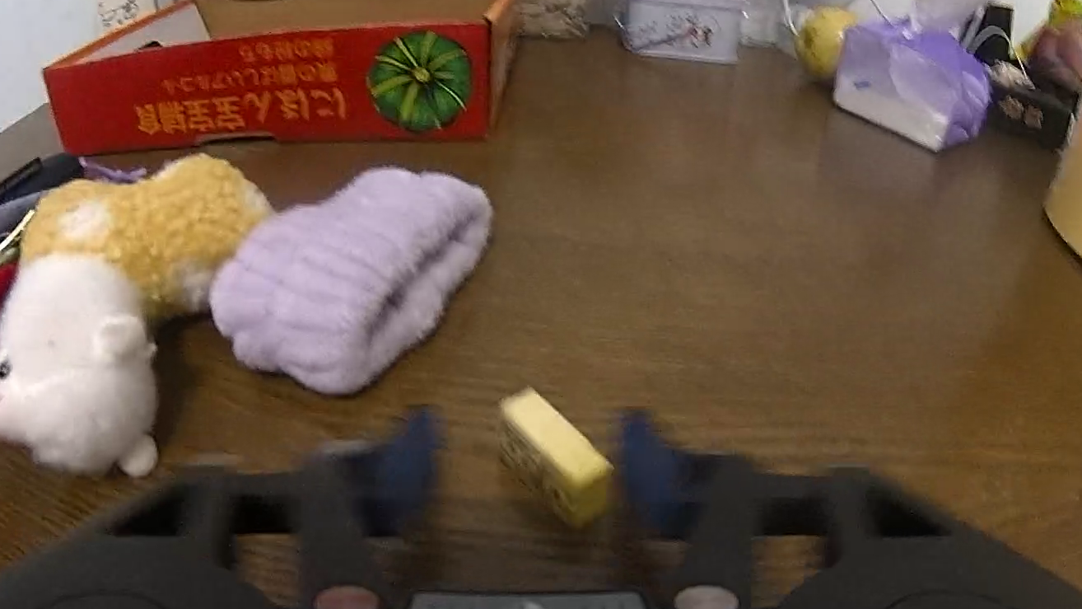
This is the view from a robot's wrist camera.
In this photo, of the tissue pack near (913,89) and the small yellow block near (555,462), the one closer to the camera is the small yellow block.
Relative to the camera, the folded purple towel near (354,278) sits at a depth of 17.1 cm.
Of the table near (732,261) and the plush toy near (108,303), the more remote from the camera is the table.
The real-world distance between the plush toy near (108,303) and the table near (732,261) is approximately 23.6 cm.
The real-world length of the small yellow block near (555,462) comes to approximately 4.0 cm.
